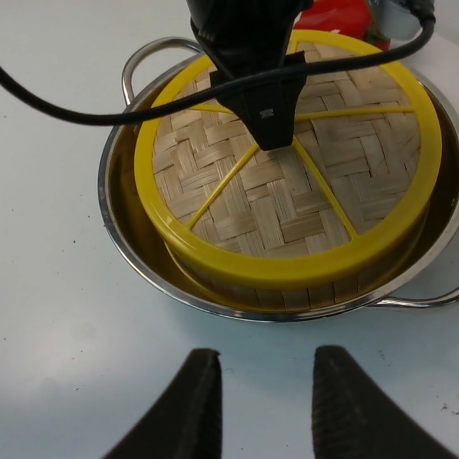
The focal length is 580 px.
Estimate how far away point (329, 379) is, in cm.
10.0
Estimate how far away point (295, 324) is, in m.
0.447
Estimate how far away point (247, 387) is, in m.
0.423
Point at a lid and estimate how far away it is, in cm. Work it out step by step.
Position in the image: (283, 217)
Opposite edges: (152, 221), (440, 148)
Span in pixels = √((440 − 152)² + (221 − 148)²) = 297 px
Physical span ≈ 20.8 cm
Distance = focal length × physical span / span in pixels = 580 × 20.8 / 297 = 40.6 cm
